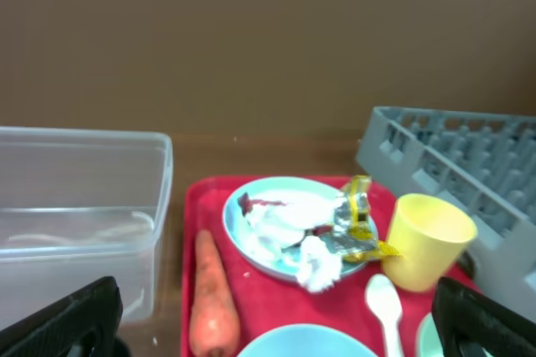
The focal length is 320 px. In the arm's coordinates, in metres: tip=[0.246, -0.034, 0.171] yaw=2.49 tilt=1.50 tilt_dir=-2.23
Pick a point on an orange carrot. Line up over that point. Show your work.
Orange carrot: pixel (213, 333)
Going straight down, the gripper lands: below the picture
Error right in the picture ≈ -0.027 m
Error up in the picture ≈ 0.078 m
Picture right, in the arm's axes = (cos(yaw), sin(yaw)) = (cos(2.49), sin(2.49)) = (-0.795, 0.606)
Picture up, in the arm's axes = (-sin(yaw), cos(yaw)) = (-0.606, -0.795)
Move = error right × picture right + error up × picture up = -0.027 × (-0.795, 0.606) + 0.078 × (-0.606, -0.795) = (-0.026, -0.078) m
Target = tip + move = (0.246, -0.034) + (-0.026, -0.078) = (0.220, -0.112) m
Distance to move = √((-0.026)² + (-0.078)²) = 0.082 m
Lined up before moving (within 0.02 m)? 0.082 ≥ 0.02, so no
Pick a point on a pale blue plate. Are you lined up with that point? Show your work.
Pale blue plate: pixel (280, 271)
Going straight down, the gripper lands: below the picture
Error right in the picture ≈ 0.024 m
Error up in the picture ≈ 0.162 m
Picture right, in the arm's axes = (cos(yaw), sin(yaw)) = (cos(2.49), sin(2.49)) = (-0.795, 0.606)
Picture up, in the arm's axes = (-sin(yaw), cos(yaw)) = (-0.606, -0.795)
Move = error right × picture right + error up × picture up = 0.024 × (-0.795, 0.606) + 0.162 × (-0.606, -0.795) = (-0.117, -0.114) m
Target = tip + move = (0.246, -0.034) + (-0.117, -0.114) = (0.129, -0.148) m
Distance to move = √((-0.117)² + (-0.114)²) = 0.163 m
Lined up (within 0.02 m)? 0.163 ≥ 0.02, so no
